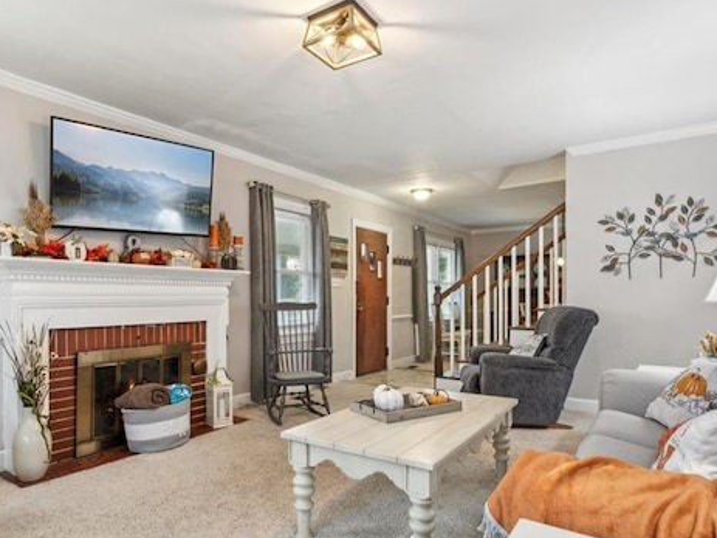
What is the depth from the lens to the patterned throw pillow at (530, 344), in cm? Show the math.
Opposite edges: (511, 345), (545, 345)
Actual span across the line of sight ≈ 28.3 cm
Span in the image = 545 − 511 = 34 px
Focal length ≈ 460 px
Distance from the camera = focal length × actual span ÷ span in the image = 460 × 28.3 ÷ 34 = 382.9 cm
